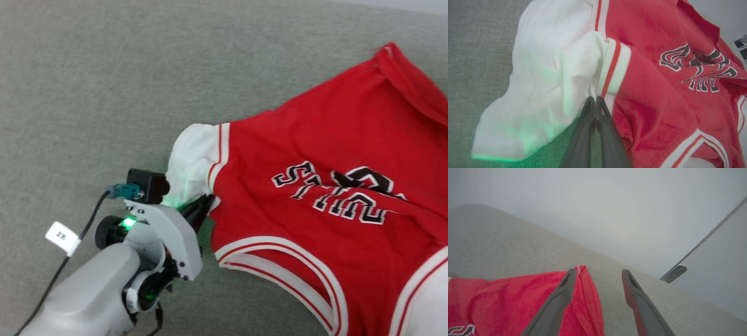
Could you estimate how much farther the garment located at (582, 270) is from the camera than the spot at pixel (589, 301)?
A) 25 mm B) 46 mm C) 14 mm
=> B)
What's the range from the camera to the spot at pixel (587, 270)?
A) 173 mm B) 294 mm C) 102 mm
=> B)
Along the viewing direction, how far away is the spot at pixel (674, 258)?
A) 436 mm B) 895 mm
=> A)
Which sits in front relative to the camera, the spot at pixel (617, 312) or the spot at pixel (477, 218)?
A) the spot at pixel (617, 312) B) the spot at pixel (477, 218)
=> A)
How far is the garment located at (582, 270) located from the spot at pixel (492, 320)?
A) 186 mm B) 393 mm
=> A)
How far away from the viewer does the spot at pixel (492, 320) sit?
A) 384 mm B) 187 mm C) 91 mm
=> B)
distance the spot at pixel (589, 301) and the spot at pixel (477, 218)
A) 444 mm B) 882 mm
=> A)
